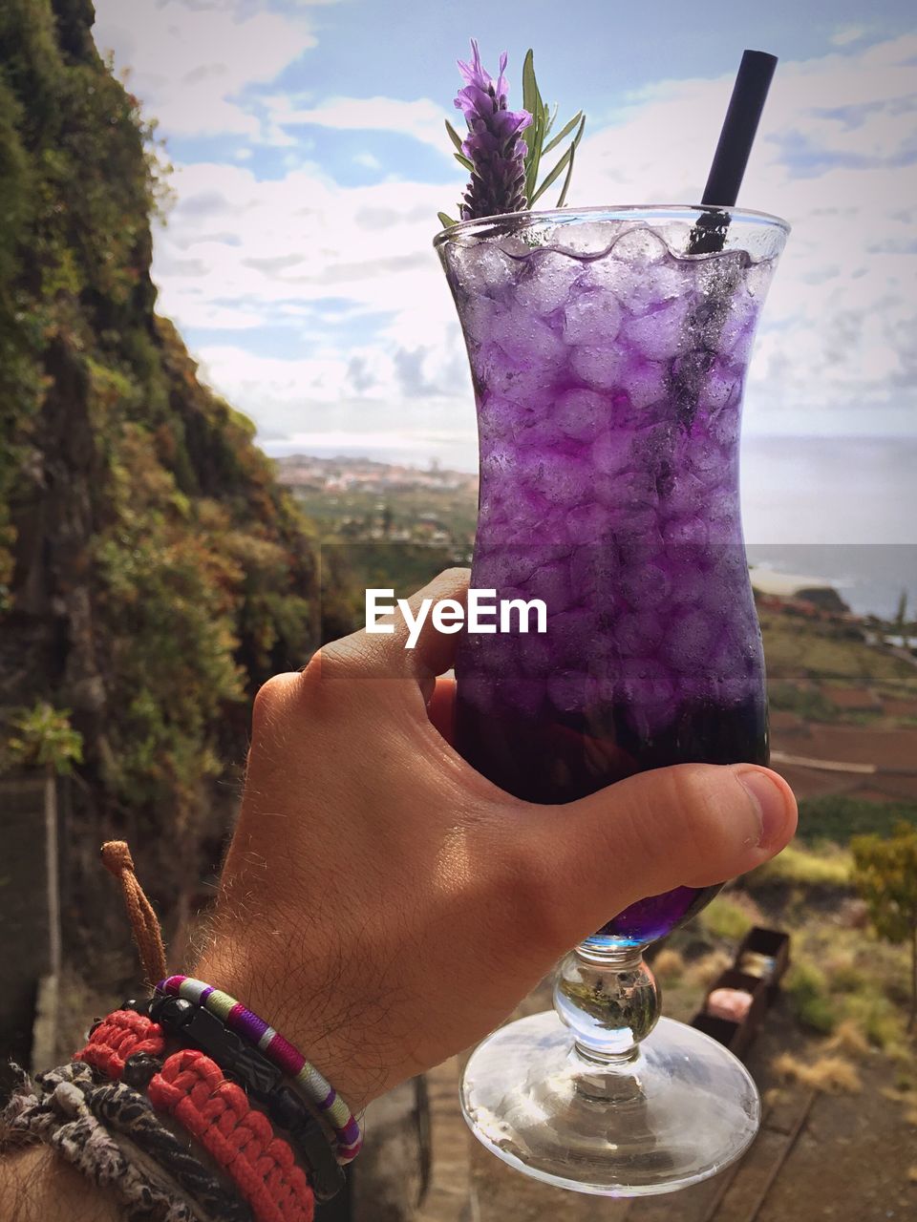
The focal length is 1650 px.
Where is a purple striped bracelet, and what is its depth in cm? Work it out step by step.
Position in the image: (274, 1055)
Edges: (169, 977), (362, 1138)
Apparent span = sqrt((362 - 169)^2 + (1138 - 977)^2) = 251 px
Real span ≈ 5.4 cm
Depth = focal length * real span / apparent span = 1650 * 5.4 / 251 = 35.5 cm
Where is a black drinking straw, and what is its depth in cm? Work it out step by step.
Position in the image: (734, 149)
Edges: (702, 252), (763, 52)
Apparent span = sqrt((763 - 702)^2 + (252 - 52)^2) = 209 px
Real span ≈ 4.8 cm
Depth = focal length * real span / apparent span = 1650 * 4.8 / 209 = 37.9 cm
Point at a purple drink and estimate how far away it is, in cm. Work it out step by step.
Position in the image: (610, 509)
Edges: (604, 215), (616, 937)
Apparent span = sqrt((616 - 604)^2 + (937 - 215)^2) = 722 px
Real span ≈ 16.2 cm
Depth = focal length * real span / apparent span = 1650 * 16.2 / 722 = 37.0 cm
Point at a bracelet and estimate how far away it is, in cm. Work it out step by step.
Position in the image: (253, 1085)
Edges: (160, 994), (344, 1182)
Apparent span = sqrt((344 - 160)^2 + (1182 - 994)^2) = 263 px
Real span ≈ 5.6 cm
Depth = focal length * real span / apparent span = 1650 * 5.6 / 263 = 35.1 cm
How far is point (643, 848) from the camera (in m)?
0.35
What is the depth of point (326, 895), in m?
0.36
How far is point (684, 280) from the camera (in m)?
0.36
